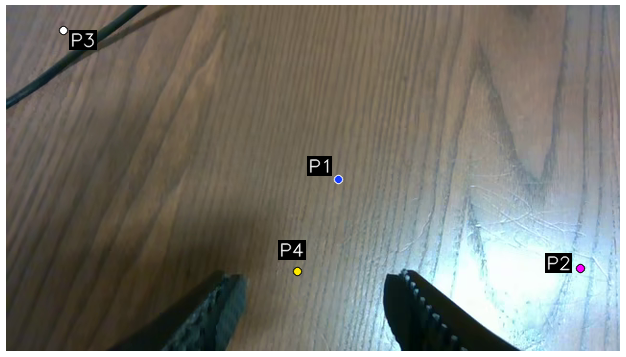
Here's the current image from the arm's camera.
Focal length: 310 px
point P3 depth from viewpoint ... 21.0 cm.
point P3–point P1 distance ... 21.3 cm.
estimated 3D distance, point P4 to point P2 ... 17.5 cm.
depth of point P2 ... 19.1 cm.
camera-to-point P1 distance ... 19.7 cm.
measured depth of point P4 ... 18.3 cm.
